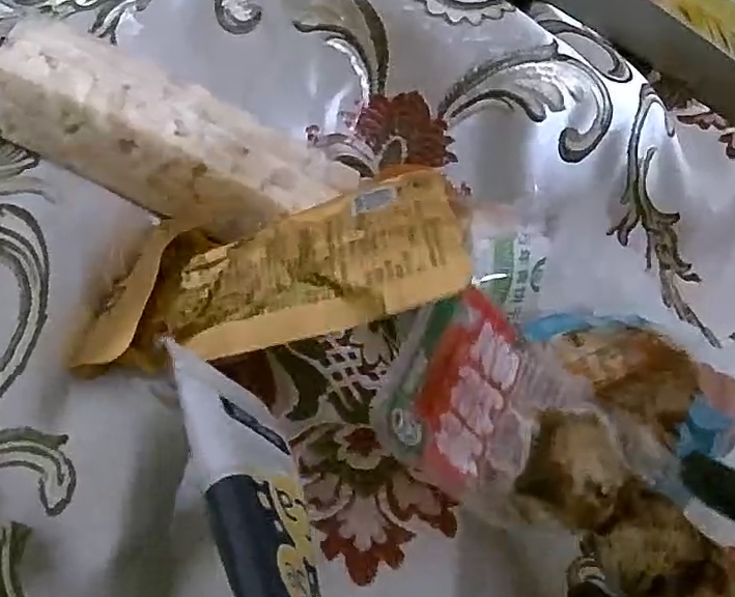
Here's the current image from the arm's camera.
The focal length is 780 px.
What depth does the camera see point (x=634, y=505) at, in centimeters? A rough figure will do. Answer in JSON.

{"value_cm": 19}

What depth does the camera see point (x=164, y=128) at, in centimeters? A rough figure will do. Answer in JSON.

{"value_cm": 22}

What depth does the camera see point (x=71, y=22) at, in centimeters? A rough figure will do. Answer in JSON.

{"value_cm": 26}

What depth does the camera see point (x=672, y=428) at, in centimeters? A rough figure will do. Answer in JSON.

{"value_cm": 25}

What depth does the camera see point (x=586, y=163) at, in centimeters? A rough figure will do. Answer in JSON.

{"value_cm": 31}

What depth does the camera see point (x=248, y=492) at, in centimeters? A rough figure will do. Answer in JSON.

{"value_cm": 14}

